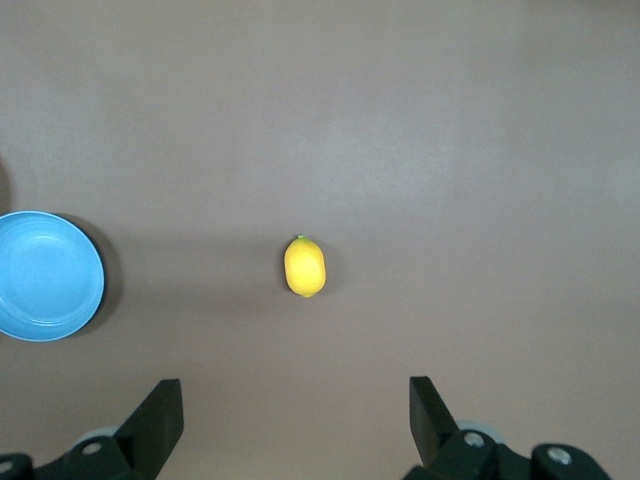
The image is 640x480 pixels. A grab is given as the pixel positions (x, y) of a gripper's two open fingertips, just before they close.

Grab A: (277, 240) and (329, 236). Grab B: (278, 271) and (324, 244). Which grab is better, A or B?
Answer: B

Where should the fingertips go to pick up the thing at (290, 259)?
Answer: [[279, 268], [331, 264]]

